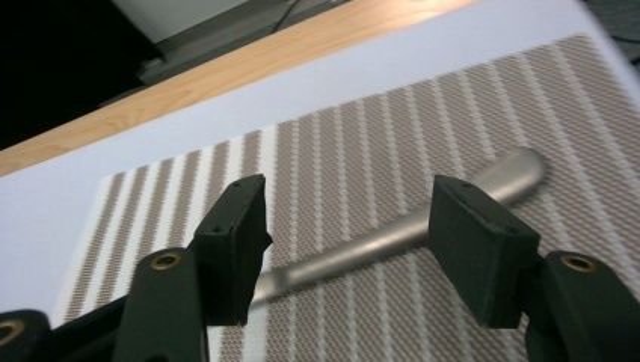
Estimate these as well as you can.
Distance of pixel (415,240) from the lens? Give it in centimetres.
Roughly 13.0 centimetres.
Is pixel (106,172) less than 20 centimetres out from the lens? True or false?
False
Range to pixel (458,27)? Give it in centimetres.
It's about 17.8 centimetres away.
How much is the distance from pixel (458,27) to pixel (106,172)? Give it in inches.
My estimate is 10.2 inches.
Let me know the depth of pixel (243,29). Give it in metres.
It's about 1.596 metres away.
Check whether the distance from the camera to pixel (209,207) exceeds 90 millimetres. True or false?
True
